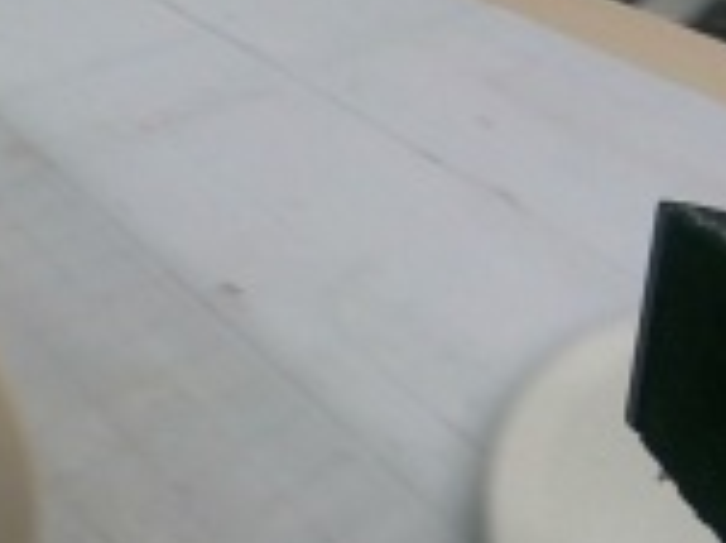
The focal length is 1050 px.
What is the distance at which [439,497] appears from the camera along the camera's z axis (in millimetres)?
296

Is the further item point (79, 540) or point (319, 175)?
point (319, 175)

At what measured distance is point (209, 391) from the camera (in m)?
0.318

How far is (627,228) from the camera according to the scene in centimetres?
40.4

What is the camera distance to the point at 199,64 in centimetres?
48.5

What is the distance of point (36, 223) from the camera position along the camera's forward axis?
37.8 cm

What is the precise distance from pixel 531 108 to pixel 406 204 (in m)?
0.097

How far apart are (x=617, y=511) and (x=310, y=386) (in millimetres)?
92

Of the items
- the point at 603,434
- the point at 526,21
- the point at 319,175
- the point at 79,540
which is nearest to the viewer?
the point at 79,540

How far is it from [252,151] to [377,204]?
6.1 cm

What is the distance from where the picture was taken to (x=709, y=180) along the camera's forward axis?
0.433m

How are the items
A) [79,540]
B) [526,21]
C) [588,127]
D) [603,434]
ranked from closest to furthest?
[79,540]
[603,434]
[588,127]
[526,21]

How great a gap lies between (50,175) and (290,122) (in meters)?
0.107

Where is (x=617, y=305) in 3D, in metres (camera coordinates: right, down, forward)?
(0.081, 0.011, 0.369)

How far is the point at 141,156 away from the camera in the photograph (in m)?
0.419

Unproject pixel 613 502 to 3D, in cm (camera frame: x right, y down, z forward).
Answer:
(6.1, 5.8, 28.6)

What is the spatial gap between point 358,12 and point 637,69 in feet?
0.448

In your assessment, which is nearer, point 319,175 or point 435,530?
point 435,530

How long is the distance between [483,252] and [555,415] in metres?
0.091

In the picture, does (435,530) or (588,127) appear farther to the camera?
(588,127)

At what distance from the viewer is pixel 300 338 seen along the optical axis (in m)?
0.342

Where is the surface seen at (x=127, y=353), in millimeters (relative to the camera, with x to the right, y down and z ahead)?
(-76, 26, 329)

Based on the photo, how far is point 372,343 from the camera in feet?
1.123
